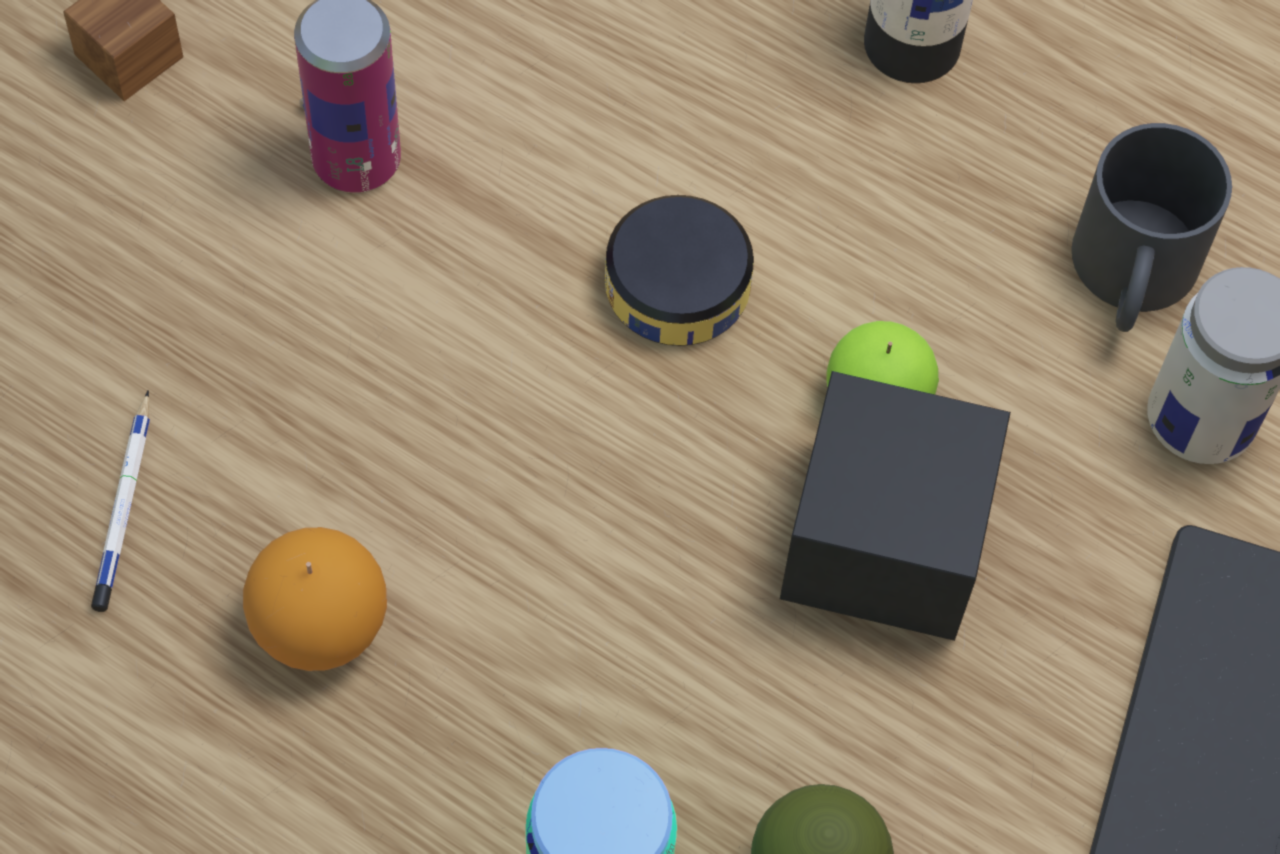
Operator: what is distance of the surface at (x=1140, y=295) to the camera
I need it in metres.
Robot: 1.53 meters.
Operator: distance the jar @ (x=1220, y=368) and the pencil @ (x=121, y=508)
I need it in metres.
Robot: 0.60 meters.
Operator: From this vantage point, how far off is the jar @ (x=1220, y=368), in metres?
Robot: 1.47 meters.
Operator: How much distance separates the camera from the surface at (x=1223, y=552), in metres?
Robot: 1.52 meters.
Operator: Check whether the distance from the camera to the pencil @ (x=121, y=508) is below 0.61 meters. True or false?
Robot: False.
